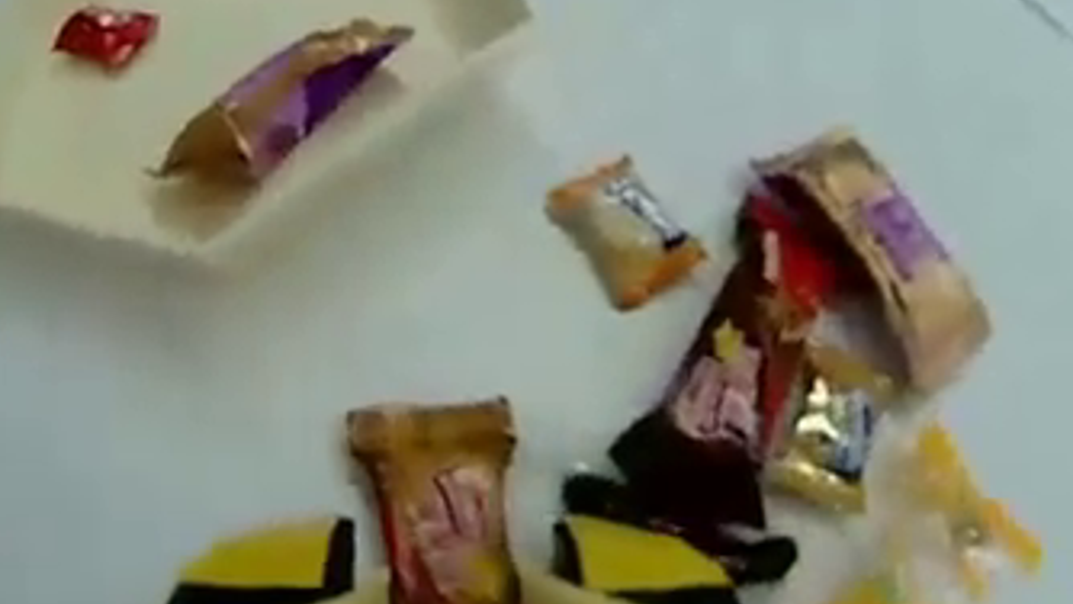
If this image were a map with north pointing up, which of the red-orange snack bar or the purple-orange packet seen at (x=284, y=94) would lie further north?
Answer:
The purple-orange packet.
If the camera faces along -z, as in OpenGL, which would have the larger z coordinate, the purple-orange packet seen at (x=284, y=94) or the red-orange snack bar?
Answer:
The red-orange snack bar.
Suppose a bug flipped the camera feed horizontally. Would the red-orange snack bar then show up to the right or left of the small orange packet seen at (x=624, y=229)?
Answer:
Right.
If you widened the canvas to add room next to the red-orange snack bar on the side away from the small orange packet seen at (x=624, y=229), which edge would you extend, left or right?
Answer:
Left.
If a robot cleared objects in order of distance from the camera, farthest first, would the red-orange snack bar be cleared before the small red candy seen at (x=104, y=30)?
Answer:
No.
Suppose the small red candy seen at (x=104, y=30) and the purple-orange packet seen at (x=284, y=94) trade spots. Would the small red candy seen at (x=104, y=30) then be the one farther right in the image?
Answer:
Yes.
